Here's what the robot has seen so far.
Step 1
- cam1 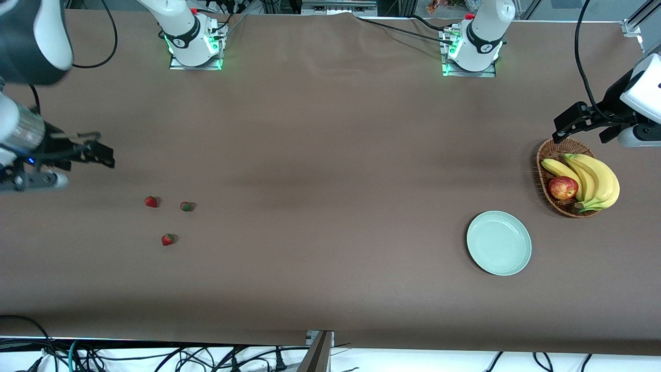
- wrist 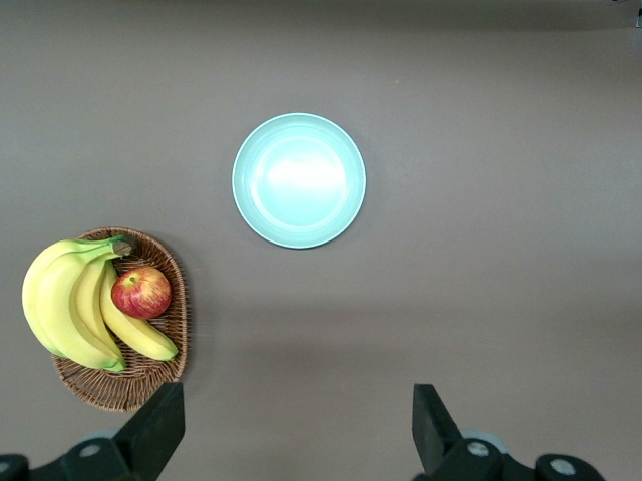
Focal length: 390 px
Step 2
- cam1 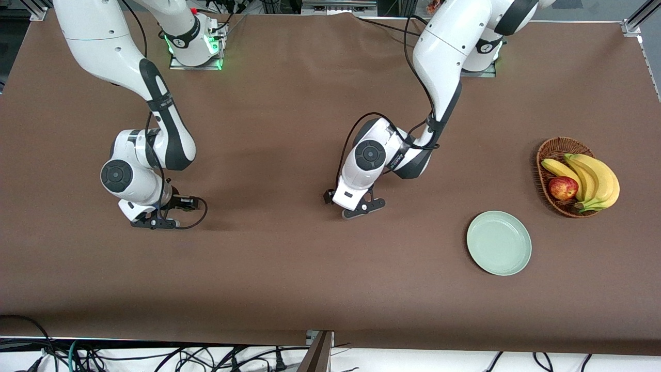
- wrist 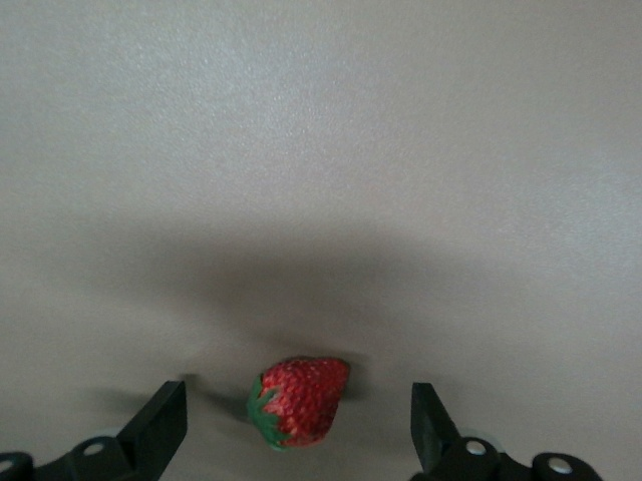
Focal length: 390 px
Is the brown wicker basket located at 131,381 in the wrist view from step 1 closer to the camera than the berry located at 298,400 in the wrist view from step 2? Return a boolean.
false
